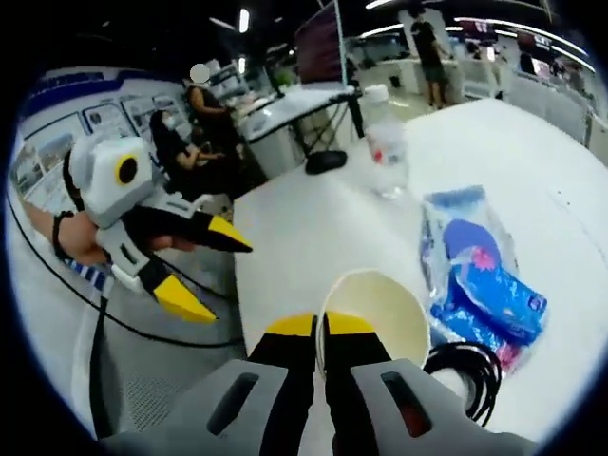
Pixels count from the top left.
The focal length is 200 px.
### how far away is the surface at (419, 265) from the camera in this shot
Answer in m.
0.216 meters.

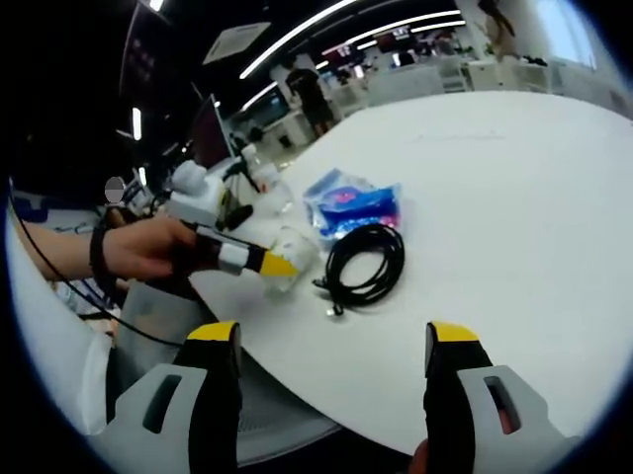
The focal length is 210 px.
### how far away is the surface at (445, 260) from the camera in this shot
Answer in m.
0.213 meters.

